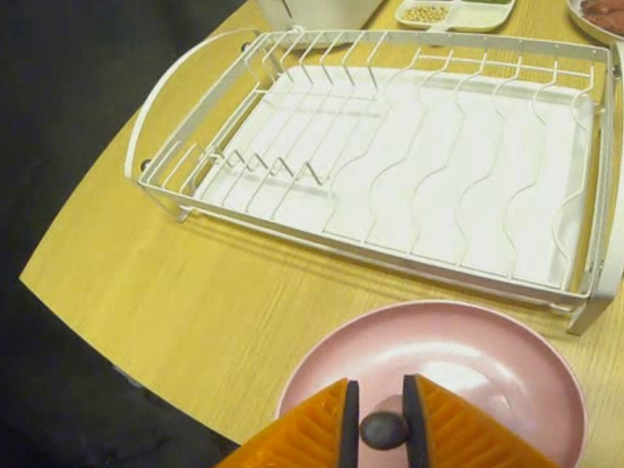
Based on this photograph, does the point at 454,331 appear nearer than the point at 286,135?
Yes

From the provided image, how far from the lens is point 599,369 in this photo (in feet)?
0.695

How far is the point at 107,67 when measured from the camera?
0.787 m

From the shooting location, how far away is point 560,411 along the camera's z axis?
0.663 feet

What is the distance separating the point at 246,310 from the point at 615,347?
0.883 ft

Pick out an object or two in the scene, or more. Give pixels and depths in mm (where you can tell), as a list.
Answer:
- spoon (384,429)
- pink plate (487,368): 237 mm
- dish rack (393,160): 359 mm
- small divided tray (457,5): 460 mm

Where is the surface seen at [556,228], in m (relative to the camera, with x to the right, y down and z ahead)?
(0.171, -0.003, 0.270)

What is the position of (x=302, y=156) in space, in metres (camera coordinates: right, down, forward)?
(-0.010, -0.084, 0.402)

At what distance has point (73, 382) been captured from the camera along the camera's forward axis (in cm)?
81.1

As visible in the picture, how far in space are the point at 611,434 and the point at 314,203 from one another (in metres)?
0.302

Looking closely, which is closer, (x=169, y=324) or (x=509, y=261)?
(x=509, y=261)

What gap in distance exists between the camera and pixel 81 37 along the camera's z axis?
70.7 centimetres

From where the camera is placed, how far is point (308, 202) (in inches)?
14.57

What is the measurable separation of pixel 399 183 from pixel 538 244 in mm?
127

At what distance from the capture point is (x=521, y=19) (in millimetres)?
428

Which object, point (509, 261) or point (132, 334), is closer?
point (509, 261)

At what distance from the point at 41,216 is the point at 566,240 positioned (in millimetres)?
903

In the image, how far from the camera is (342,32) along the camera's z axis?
1.275 feet
